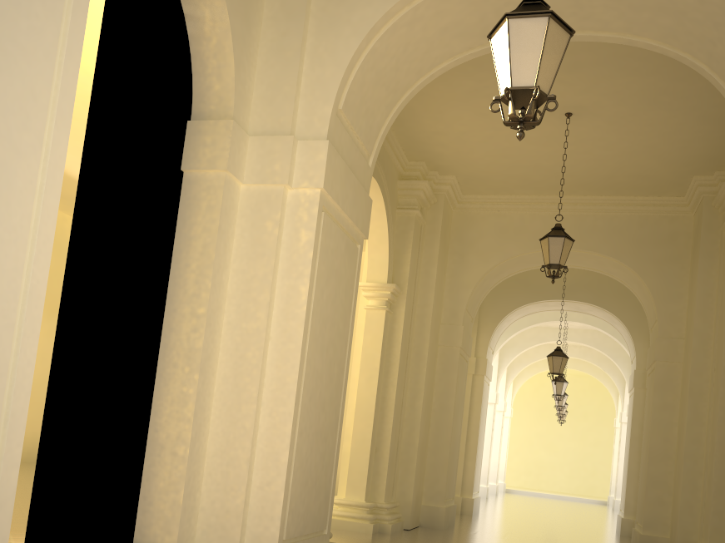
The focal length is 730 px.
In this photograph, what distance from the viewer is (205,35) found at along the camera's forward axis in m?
6.39

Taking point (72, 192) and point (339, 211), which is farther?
point (72, 192)

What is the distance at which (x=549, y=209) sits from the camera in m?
14.5

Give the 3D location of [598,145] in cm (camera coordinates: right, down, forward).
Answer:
(377, -197, 1212)

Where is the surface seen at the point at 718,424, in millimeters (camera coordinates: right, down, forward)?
(5525, 2362, 11139)

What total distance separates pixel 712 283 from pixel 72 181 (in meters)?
13.6

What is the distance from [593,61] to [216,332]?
6390 millimetres

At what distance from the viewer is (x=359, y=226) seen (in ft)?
24.4

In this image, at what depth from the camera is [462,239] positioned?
14885 millimetres

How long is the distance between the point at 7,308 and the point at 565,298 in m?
16.8

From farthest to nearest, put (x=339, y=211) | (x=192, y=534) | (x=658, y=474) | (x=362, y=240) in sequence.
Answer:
(x=658, y=474)
(x=362, y=240)
(x=339, y=211)
(x=192, y=534)

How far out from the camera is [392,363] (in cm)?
1278

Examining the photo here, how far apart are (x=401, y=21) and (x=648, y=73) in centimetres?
450

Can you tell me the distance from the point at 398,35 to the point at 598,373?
1162 inches

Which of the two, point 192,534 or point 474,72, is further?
point 474,72

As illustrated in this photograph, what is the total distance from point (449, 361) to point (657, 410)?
393 centimetres

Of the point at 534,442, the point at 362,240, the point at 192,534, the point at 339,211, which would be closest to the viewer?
the point at 192,534

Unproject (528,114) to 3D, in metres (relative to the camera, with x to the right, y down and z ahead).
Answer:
(0.94, -0.88, 4.34)

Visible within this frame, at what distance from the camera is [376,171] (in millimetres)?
11867

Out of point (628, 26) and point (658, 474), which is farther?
point (658, 474)

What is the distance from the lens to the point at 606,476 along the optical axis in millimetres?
37322

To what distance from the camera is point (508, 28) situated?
4.41 m

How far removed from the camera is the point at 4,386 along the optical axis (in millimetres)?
2925
